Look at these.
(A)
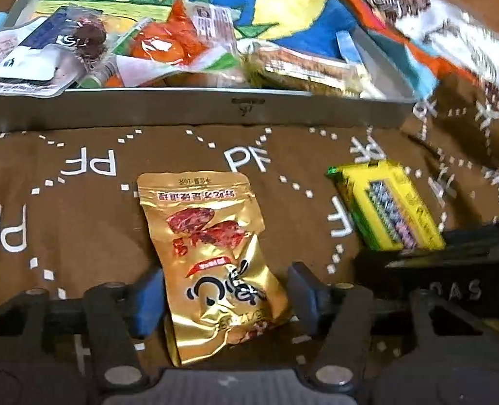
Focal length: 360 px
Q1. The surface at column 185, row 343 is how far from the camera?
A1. 5.1 inches

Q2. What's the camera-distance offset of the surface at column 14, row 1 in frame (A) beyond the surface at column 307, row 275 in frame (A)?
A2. 5.3 inches

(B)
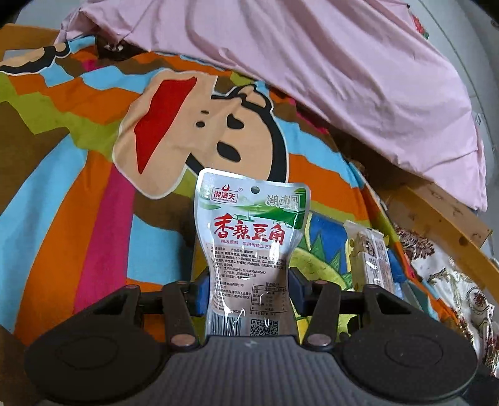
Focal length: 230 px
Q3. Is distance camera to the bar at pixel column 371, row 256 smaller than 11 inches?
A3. yep

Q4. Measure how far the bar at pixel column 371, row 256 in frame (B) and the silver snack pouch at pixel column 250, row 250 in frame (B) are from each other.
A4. 5.3 inches

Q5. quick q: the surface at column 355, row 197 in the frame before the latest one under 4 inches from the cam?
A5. nope

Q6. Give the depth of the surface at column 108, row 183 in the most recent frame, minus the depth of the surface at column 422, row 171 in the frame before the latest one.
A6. -2.6 inches

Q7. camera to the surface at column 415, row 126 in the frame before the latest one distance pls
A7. 12.8 inches

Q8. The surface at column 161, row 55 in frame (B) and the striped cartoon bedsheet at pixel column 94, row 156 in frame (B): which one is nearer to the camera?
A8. the striped cartoon bedsheet at pixel column 94, row 156 in frame (B)

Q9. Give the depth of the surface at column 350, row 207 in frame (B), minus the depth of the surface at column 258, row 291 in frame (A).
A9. 11.9 inches

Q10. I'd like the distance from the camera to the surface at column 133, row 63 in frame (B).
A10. 13.6 inches

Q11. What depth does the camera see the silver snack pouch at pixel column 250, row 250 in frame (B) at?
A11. 6.0 inches

